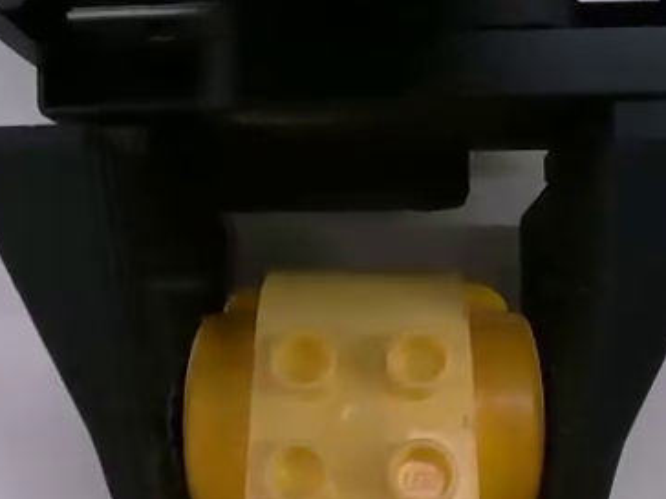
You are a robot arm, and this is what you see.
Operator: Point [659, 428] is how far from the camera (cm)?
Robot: 13.4
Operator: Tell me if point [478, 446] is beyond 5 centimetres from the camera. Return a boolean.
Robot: True
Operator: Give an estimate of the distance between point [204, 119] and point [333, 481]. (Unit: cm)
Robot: 5.1
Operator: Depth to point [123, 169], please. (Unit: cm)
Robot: 9.5
